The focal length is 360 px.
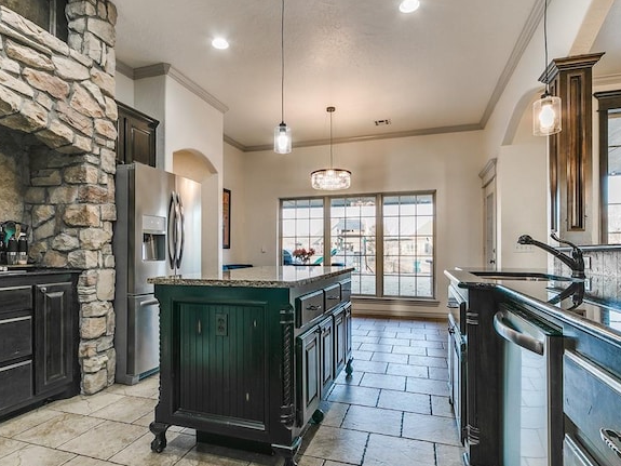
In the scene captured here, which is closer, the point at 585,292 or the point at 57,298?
the point at 585,292

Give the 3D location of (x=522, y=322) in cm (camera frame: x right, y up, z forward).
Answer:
(75, -32, 130)

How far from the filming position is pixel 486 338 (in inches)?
66.1

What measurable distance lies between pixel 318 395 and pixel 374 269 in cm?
442

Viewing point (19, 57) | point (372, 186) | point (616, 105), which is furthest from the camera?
point (372, 186)

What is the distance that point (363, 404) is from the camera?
8.92 ft

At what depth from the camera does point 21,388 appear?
96.6 inches

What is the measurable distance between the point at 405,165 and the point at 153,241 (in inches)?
174

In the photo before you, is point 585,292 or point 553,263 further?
point 553,263

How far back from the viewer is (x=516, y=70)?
3.95m

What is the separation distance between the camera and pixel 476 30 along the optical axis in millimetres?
3462

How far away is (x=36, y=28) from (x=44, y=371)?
2.42 metres

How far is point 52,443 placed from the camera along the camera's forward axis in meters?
2.12

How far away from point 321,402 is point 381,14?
3218mm

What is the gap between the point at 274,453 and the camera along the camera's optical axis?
1988 mm

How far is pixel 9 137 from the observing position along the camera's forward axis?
2.97m

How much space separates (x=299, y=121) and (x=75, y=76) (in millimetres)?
3460

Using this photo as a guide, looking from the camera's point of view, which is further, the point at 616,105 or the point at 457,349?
the point at 616,105

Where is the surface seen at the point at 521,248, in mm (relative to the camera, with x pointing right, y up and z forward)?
(2544, -185, 4443)

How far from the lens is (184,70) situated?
417cm

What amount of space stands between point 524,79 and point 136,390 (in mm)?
4568

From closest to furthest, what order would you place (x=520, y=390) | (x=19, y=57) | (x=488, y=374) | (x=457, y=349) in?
(x=520, y=390) → (x=488, y=374) → (x=457, y=349) → (x=19, y=57)

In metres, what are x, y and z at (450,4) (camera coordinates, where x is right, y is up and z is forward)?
(1.17, 1.90, 3.10)
